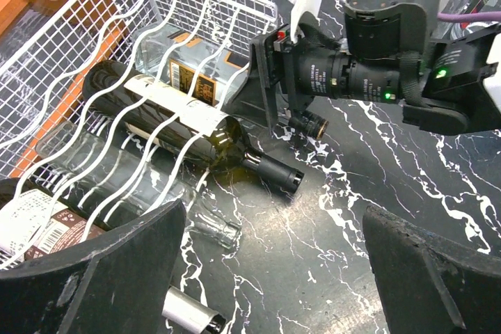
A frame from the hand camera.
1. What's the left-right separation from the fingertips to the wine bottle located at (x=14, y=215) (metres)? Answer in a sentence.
To be in line with the wine bottle located at (x=14, y=215), the fingertips should slide 0.267 metres left.
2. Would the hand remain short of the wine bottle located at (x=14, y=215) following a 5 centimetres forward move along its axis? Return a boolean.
True
